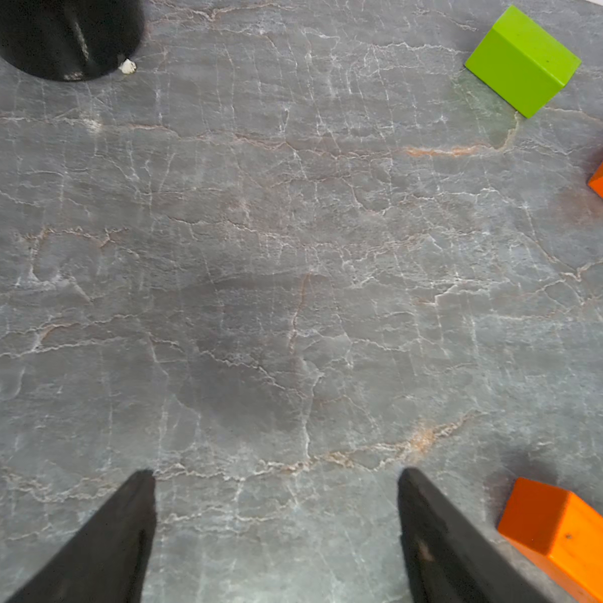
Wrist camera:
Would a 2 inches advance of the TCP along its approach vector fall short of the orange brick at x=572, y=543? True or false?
false
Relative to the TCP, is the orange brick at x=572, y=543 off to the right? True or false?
true
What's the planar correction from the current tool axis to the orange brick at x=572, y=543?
5.1 inches to the right / 2.6 inches down
